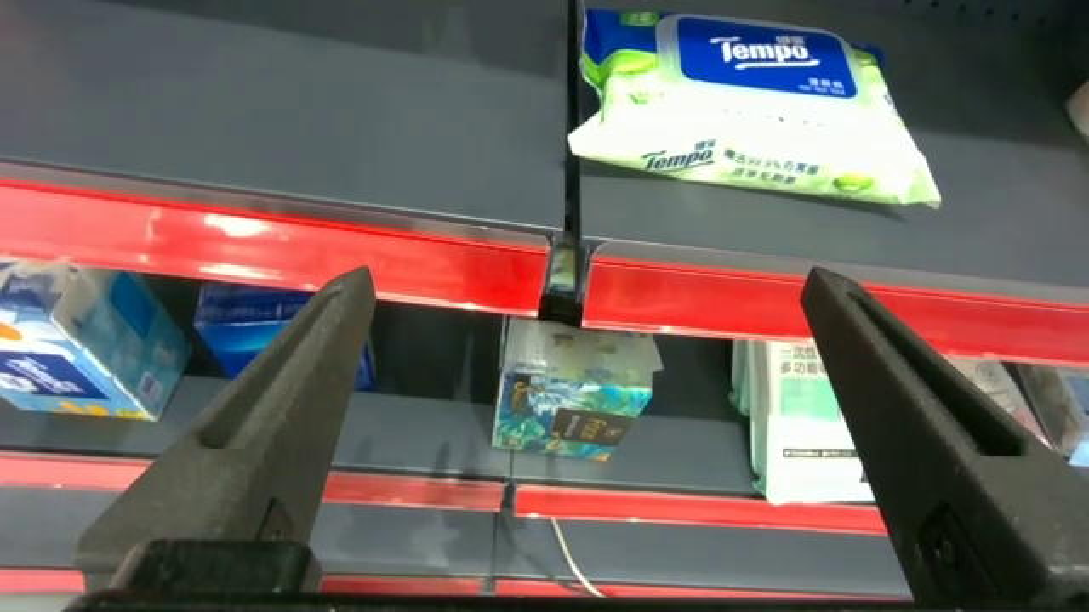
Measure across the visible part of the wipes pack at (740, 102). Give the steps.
True size ≈ 16.4 cm
Endpoints: (592, 85), (901, 122)
Size in the image = √((901 - 592)² + (122 - 85)²) = 311 px
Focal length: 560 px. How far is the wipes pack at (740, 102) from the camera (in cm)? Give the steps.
Depth = focal length × true size / size in the image = 560 × 16.4 / 311 = 29.5 cm
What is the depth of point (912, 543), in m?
0.09
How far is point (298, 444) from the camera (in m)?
0.09
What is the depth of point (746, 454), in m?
0.65
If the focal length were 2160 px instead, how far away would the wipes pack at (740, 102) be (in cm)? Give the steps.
Depth = focal length × true size / size in the image = 2160 × 16.4 / 311 = 113.9 cm
